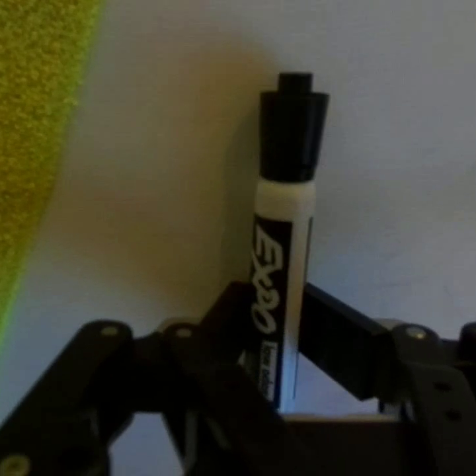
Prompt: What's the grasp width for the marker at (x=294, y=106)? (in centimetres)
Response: roughly 1.6 cm

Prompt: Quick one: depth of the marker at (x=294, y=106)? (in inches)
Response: roughly 4.9 in

